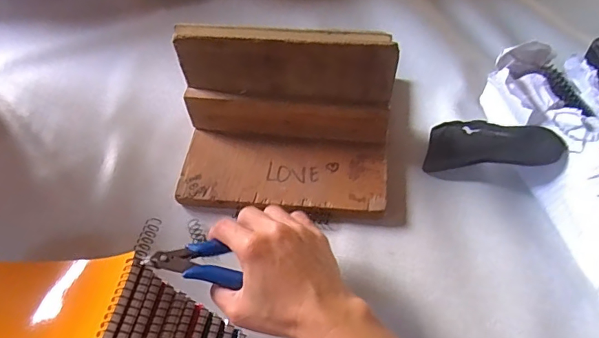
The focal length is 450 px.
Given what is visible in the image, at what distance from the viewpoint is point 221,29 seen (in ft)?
1.360

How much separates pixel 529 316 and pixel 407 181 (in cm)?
15.9

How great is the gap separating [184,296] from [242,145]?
173 millimetres

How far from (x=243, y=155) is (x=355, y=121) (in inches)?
4.74

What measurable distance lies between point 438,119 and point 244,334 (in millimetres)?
303

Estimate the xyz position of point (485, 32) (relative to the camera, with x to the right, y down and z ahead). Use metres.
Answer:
(0.231, -0.169, 0.555)

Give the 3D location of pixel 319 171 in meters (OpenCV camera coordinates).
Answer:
(0.020, 0.002, 0.448)

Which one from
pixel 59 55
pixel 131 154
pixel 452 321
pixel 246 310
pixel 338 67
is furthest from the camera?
pixel 59 55

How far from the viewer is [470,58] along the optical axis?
52.5 cm

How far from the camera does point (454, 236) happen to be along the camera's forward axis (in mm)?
412

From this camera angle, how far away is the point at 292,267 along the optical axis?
0.318m

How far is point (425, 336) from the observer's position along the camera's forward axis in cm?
36.7

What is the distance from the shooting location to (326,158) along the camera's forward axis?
456mm

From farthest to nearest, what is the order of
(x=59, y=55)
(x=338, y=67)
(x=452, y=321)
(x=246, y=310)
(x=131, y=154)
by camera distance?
(x=59, y=55)
(x=131, y=154)
(x=338, y=67)
(x=452, y=321)
(x=246, y=310)

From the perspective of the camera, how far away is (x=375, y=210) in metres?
0.416

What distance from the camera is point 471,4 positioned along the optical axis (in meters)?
0.597

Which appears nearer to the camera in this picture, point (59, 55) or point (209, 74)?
point (209, 74)

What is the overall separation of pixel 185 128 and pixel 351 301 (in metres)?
0.302

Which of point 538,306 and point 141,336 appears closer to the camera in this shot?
point 141,336

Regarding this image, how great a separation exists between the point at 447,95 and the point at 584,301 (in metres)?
0.247

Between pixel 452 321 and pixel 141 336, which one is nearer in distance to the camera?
pixel 141 336

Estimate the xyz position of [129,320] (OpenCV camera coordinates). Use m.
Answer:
(-0.122, 0.108, 0.320)

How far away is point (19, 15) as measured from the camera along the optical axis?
2.211ft
